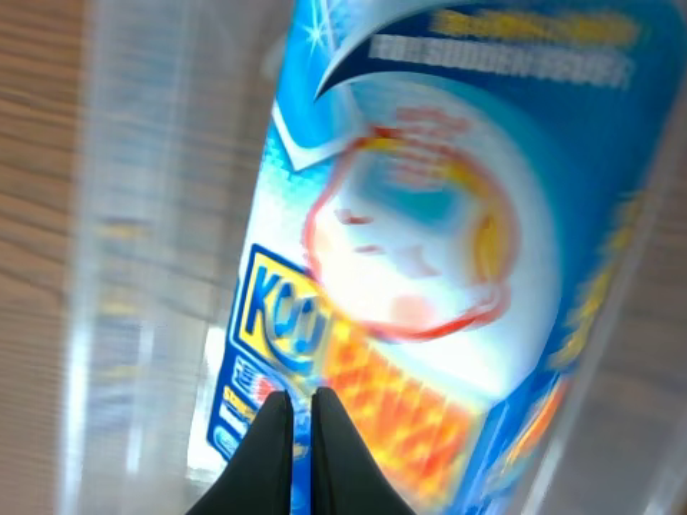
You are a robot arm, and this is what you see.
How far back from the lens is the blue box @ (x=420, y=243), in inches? 5 inches
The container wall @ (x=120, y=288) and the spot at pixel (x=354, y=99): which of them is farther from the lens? The container wall @ (x=120, y=288)
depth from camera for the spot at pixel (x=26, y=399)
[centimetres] 21 centimetres
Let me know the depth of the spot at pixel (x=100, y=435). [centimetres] 22 centimetres
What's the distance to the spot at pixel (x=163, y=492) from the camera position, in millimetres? 224 millimetres
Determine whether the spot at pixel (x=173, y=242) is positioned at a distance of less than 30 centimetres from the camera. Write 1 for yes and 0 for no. 1
